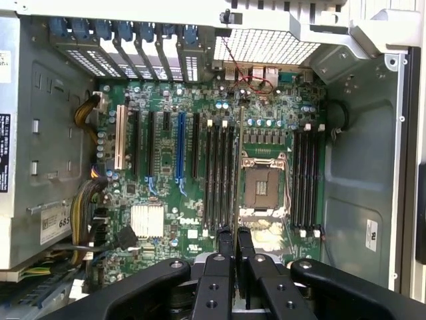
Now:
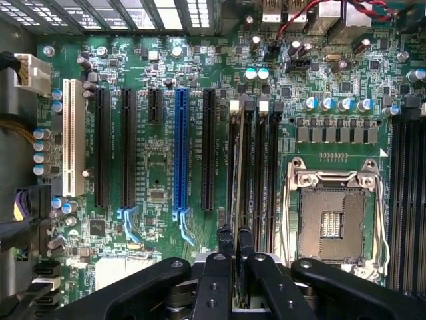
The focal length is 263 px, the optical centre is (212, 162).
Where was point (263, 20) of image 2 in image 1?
[226, 78]
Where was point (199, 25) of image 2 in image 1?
[192, 78]
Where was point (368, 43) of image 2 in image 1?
[279, 92]
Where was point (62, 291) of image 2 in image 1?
[109, 225]
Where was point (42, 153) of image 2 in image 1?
[102, 145]
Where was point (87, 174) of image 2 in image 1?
[128, 157]
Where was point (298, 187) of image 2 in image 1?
[243, 167]
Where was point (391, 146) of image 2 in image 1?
[293, 146]
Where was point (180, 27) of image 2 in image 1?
[181, 78]
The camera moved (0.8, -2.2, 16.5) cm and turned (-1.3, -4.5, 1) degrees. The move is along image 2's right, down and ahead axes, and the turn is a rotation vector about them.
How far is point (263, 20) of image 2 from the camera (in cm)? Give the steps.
Match in image 1: (226, 78)
Lens distortion: small
With the camera's turn undone = (226, 78) rotated by (1.3, 4.5, -1) degrees = (245, 70)
Parallax in y = 70 − 20 = 50 px
Pixels from centre = 70 − 162 = -92 px
Depth = (focal length × move down − pixels from centre × move ahead) ÷ parallax = (263 × (-2.2) − (-92) × 16.5) ÷ 50 = (-578.6 − (-1518)) ÷ 50 = 939.4 ÷ 50 = 18.8 cm
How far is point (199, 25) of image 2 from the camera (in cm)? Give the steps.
Match in image 1: (192, 78)
Lens distortion: small
With the camera's turn undone = (192, 78) rotated by (1.3, 4.5, -1) degrees = (211, 72)
Parallax in y = 72 − 25 = 47 px
Pixels from centre = 72 − 162 = -90 px
Depth = (focal length × move down − pixels from centre × move ahead) ÷ parallax = (263 × (-2.2) − (-90) × 16.5) ÷ 47 = (-578.6 − (-1485)) ÷ 47 = 906.4 ÷ 47 = 19.3 cm
